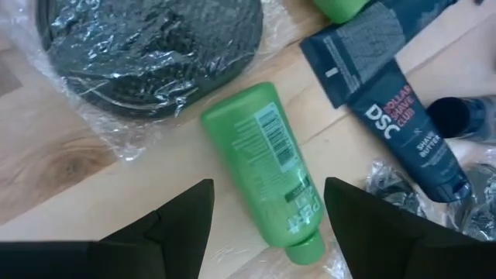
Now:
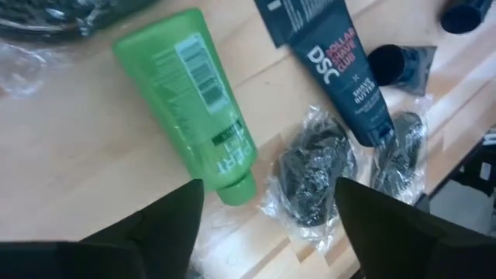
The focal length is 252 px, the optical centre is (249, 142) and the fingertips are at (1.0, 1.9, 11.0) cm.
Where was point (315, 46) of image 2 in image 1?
[373, 104]
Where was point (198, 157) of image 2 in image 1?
[270, 213]
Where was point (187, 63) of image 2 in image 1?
[264, 129]
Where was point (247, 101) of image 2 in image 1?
[312, 159]
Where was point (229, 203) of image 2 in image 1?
[297, 262]
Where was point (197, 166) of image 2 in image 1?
[267, 222]
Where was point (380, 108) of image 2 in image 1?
[449, 161]
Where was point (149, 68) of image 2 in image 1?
[232, 134]
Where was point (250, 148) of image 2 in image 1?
[318, 204]
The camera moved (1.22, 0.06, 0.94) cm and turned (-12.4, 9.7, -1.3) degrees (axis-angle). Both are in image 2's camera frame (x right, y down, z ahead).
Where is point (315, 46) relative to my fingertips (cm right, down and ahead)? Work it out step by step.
Same point in image 1: (373, 104)
Lens distortion: small
Without the rotation = (373, 104) rotated by (12.4, -9.7, 1.3) degrees = (330, 52)
Shift in x = 330 − 315 = 15 px
Pixels from centre = 330 − 249 = 81 px
Depth = (focal length × move right − pixels from centre × move ahead) / shift = (252 × 1.22 − 81 × 0.94) / 15 = (307.44 − 76.14) / 15 = 231.3 / 15 = 15.4 cm
Right of the camera = (x − centre x) × depth / focal length = (315 − 249) × 15.4 / 252 = 4.0 cm
Down from the camera = (y − centre y) × depth / focal length = (46 − 142) × 15.4 / 252 = -5.9 cm
From the fingertips = (right, down, depth) − fingertips = (4.0, -5.9, 15.4) − (1.0, 1.9, 11.0) = (3.0, -7.8, 4.4) cm
Would closing now pinch that exact spot? no
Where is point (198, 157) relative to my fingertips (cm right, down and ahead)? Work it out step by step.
Same point in image 1: (270, 213)
Lens distortion: small
Without the rotation = (270, 213) rotated by (12.4, -9.7, 1.3) degrees = (226, 157)
Shift in x = 226 − 198 = 28 px
Pixels from centre = 226 − 249 = -23 px
Depth = (focal length × move right − pixels from centre × move ahead) / shift = (252 × 1.22 − (-23) × 0.94) / 28 = (307.44 − (-21.62)) / 28 = 329.06 / 28 = 11.8 cm
Right of the camera = (x − centre x) × depth / focal length = (198 − 249) × 11.8 / 252 = -2.4 cm
Down from the camera = (y − centre y) × depth / focal length = (157 − 142) × 11.8 / 252 = 0.7 cm
From the fingertips = (right, down, depth) − fingertips = (-2.4, 0.7, 11.8) − (1.0, 1.9, 11.0) = (-3.4, -1.2, 0.8) cm
Would closing now pinch that exact spot? maybe
